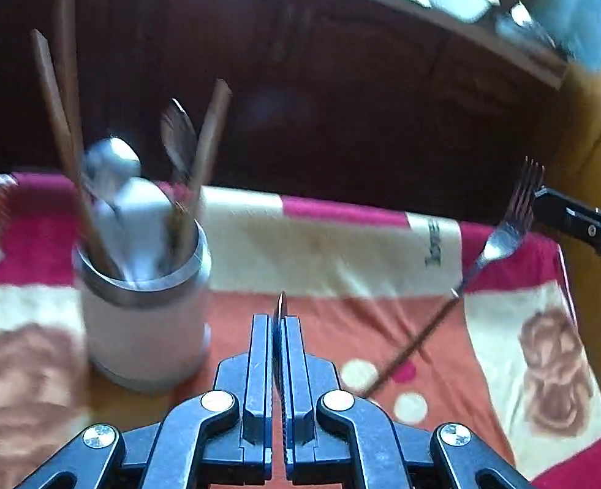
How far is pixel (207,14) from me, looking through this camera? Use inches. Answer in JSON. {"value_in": 30.9}
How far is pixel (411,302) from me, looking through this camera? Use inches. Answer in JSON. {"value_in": 16.7}
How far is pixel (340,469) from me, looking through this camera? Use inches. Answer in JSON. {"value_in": 2.8}
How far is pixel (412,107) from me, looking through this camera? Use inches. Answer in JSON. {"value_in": 41.2}
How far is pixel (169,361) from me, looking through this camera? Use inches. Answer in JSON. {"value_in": 9.9}
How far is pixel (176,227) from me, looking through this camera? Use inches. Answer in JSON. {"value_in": 9.5}
